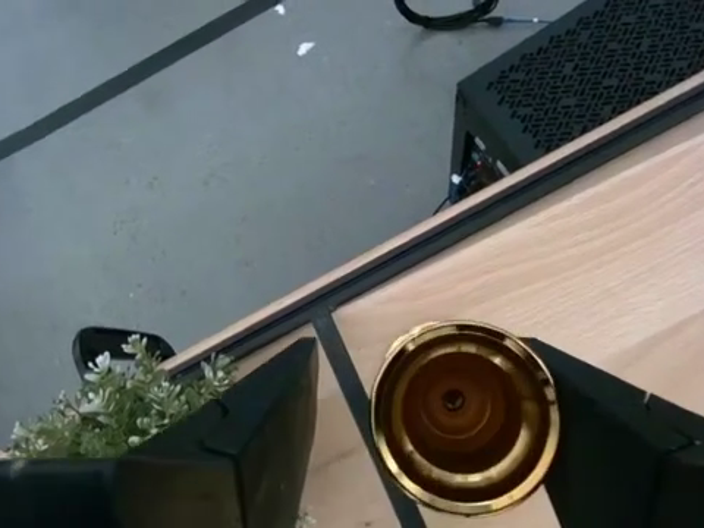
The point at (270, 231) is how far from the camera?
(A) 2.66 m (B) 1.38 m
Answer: B
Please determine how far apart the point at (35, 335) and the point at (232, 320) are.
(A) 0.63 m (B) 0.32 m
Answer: A
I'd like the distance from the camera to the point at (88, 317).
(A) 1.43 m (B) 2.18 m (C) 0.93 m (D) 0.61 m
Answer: A
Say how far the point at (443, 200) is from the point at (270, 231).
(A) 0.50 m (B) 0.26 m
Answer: A
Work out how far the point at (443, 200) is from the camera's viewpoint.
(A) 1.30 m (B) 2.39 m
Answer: A
